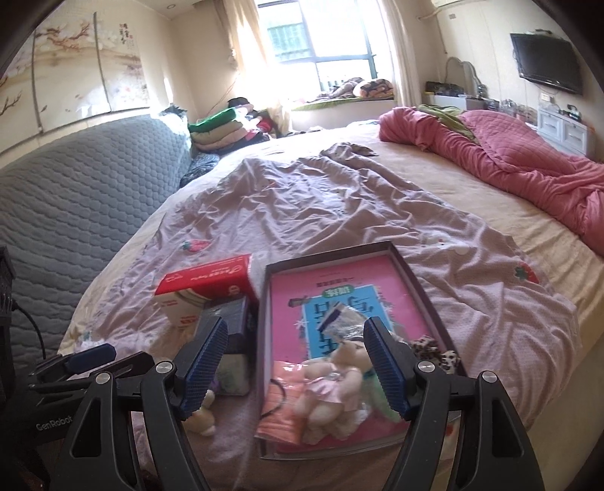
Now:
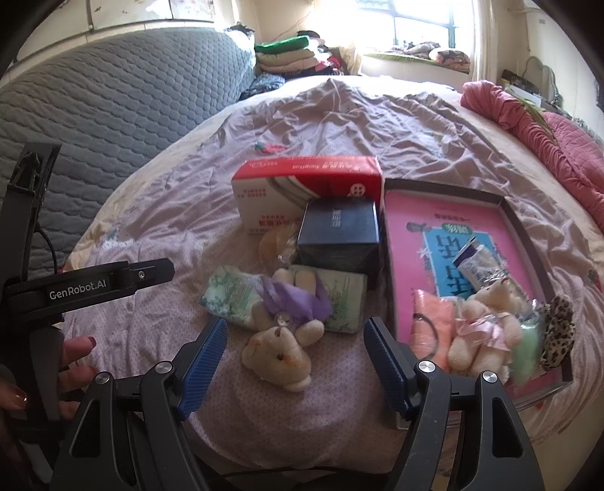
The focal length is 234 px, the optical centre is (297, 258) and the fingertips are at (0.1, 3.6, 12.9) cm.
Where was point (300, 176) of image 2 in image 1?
[194, 288]
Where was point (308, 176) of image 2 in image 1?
[200, 286]
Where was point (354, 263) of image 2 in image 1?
[231, 348]
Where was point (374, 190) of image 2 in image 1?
[245, 286]
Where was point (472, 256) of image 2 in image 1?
[335, 319]
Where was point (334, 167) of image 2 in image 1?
[216, 275]
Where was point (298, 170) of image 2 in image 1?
[193, 282]
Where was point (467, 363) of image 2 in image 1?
[304, 415]
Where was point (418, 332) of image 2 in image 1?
[270, 392]
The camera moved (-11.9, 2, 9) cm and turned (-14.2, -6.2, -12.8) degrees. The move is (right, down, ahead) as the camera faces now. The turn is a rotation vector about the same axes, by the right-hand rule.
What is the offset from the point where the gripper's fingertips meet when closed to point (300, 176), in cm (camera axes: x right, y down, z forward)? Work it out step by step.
Same point in image 1: (194, 288)
Lens distortion: too large to triangulate
Depth ≈ 24.5 cm
Right of the camera ≈ 0.3 cm
Down from the camera ≈ -8.9 cm
Offset = (right, down, depth) - fingertips = (0.3, -8.9, 24.5) - (0.1, 3.6, 12.9) = (0.2, -12.5, 11.6) cm
Would the fingertips close on that exact spot? no
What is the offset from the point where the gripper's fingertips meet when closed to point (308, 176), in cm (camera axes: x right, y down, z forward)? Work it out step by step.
Same point in image 1: (200, 286)
Lens distortion: too large to triangulate
Depth ≈ 24.3 cm
Right of the camera ≈ 1.2 cm
Down from the camera ≈ -8.9 cm
Offset = (right, down, depth) - fingertips = (1.2, -8.9, 24.3) - (0.1, 3.6, 12.9) = (1.1, -12.5, 11.4) cm
Would the fingertips close on that exact spot? no
